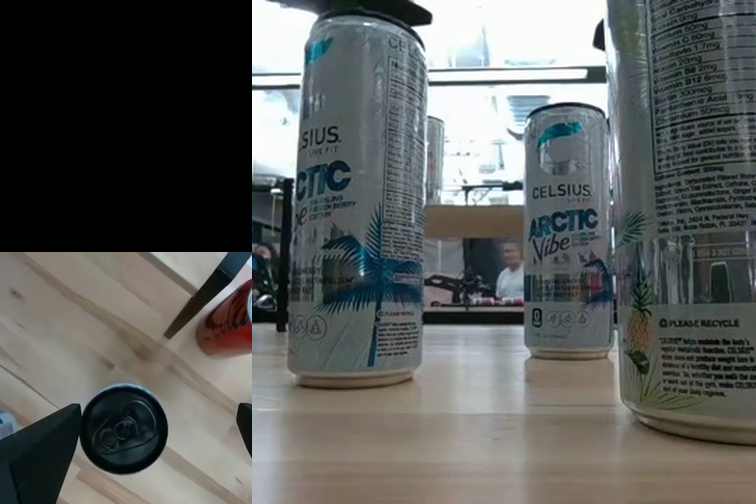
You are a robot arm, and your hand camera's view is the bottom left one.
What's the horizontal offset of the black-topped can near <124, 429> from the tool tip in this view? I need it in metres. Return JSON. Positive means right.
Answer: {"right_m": -0.022}
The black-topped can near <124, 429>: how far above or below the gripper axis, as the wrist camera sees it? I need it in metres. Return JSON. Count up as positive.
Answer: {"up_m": -0.024}
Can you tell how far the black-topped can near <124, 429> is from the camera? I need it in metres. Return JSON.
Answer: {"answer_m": 0.140}
